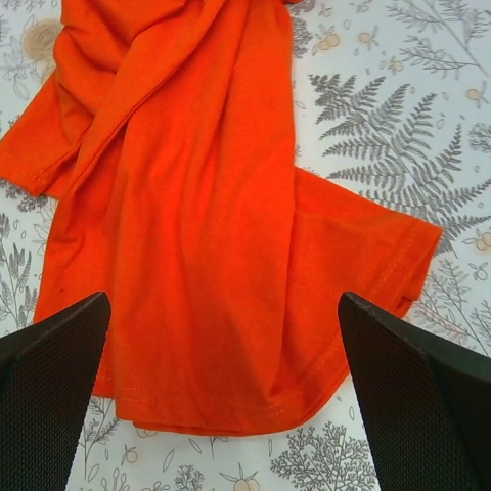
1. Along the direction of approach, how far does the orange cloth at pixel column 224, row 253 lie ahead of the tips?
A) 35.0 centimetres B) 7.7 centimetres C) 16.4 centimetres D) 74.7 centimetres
B) 7.7 centimetres
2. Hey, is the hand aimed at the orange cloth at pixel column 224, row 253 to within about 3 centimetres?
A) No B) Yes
A) No
